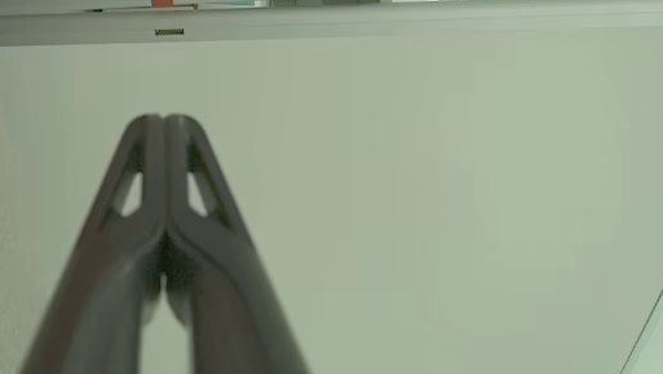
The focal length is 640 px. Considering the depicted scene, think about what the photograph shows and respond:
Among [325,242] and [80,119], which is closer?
[80,119]

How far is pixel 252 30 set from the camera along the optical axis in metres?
0.738

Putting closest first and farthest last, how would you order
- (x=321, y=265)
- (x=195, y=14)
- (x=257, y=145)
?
1. (x=195, y=14)
2. (x=257, y=145)
3. (x=321, y=265)

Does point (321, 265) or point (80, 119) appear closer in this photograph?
point (80, 119)

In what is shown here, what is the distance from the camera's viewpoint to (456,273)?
1024 millimetres

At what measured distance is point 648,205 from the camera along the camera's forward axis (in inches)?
38.80

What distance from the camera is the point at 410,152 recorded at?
88.1cm

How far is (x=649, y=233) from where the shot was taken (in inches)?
40.09

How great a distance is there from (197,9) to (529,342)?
751 millimetres

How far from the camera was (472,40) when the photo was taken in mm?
792

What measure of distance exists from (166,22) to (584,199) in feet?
1.989

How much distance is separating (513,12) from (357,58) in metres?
0.177

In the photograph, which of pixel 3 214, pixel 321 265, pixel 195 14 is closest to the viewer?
pixel 3 214

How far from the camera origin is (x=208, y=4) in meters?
0.715

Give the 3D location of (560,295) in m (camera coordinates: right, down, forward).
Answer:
(0.321, 0.151, 1.073)

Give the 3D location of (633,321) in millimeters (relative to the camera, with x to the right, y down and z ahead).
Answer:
(437, 193, 1129)

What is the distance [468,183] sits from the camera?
924 millimetres

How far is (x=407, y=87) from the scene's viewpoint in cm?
82.1

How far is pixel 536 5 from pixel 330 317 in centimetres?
54.6

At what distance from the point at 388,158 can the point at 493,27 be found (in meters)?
0.207

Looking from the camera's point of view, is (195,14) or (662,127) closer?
(195,14)

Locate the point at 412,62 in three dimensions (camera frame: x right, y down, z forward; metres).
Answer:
(0.096, -0.152, 0.801)

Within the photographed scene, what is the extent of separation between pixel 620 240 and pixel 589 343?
21.3 centimetres
